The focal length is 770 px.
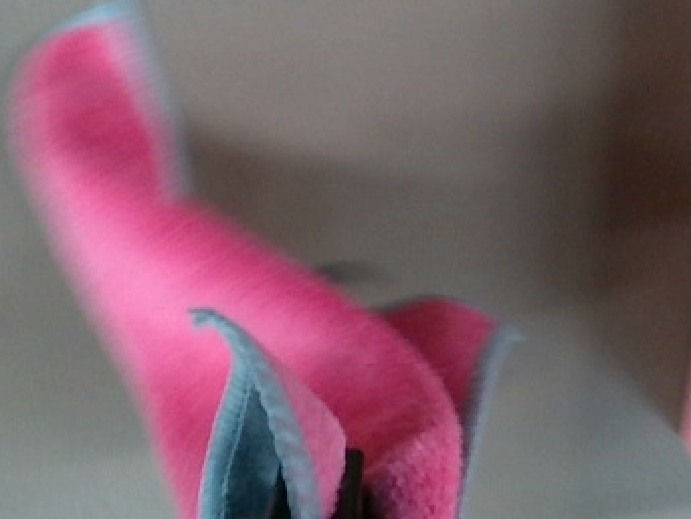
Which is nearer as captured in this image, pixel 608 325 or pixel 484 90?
pixel 484 90

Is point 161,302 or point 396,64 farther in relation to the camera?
point 396,64

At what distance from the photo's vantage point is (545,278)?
0.32 metres

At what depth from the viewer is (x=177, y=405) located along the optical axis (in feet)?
0.70

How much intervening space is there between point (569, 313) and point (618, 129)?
0.276 ft

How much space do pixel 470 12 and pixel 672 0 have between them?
74 mm

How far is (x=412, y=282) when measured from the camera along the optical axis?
314mm

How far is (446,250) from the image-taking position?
30.7 centimetres

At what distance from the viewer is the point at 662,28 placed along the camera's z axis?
10.61 inches

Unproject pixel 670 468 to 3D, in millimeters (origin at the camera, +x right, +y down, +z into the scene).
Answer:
(163, 104, 382)

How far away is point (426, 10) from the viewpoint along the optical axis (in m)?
0.26

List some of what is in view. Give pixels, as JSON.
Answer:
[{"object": "cloth", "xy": [234, 311]}]

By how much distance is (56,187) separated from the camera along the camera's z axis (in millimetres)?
245

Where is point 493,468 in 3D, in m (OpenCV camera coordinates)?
(0.072, 0.100, 0.370)

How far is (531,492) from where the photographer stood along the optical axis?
38.0 centimetres

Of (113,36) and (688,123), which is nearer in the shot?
(113,36)

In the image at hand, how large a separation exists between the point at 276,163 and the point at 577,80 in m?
0.12

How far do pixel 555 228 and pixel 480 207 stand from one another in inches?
1.34
